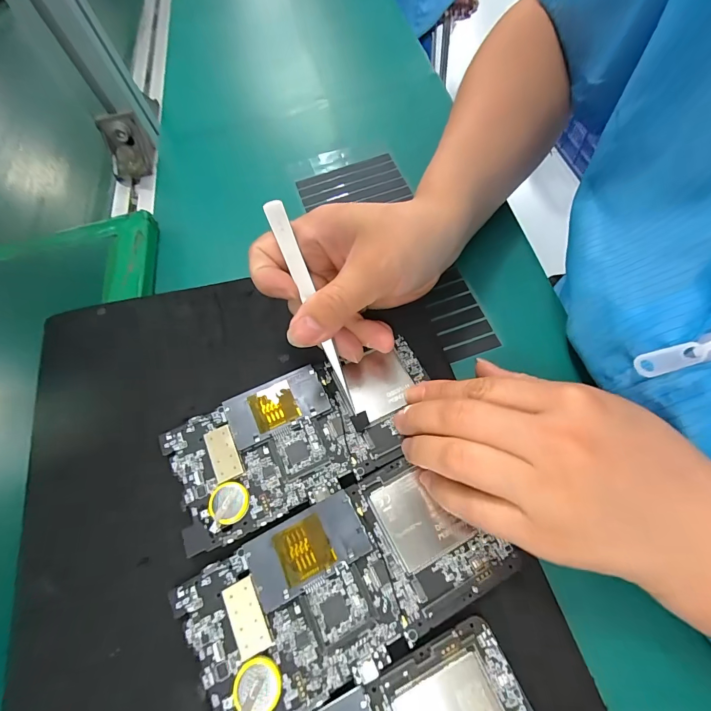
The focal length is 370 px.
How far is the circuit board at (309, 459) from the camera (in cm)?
21.3
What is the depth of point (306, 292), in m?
0.209
